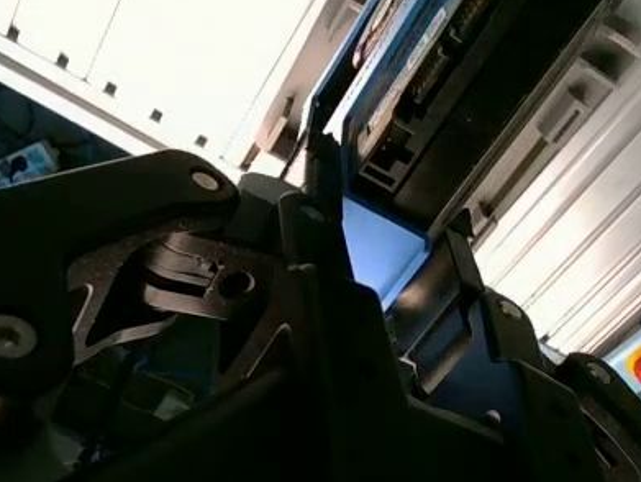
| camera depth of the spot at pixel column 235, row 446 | 7.2cm |
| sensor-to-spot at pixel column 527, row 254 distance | 55.5cm |
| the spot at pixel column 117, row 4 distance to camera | 47.3cm |
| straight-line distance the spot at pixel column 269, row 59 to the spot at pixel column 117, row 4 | 11.6cm |
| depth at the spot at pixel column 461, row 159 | 12.6cm |
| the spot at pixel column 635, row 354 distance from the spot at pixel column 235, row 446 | 56.7cm |
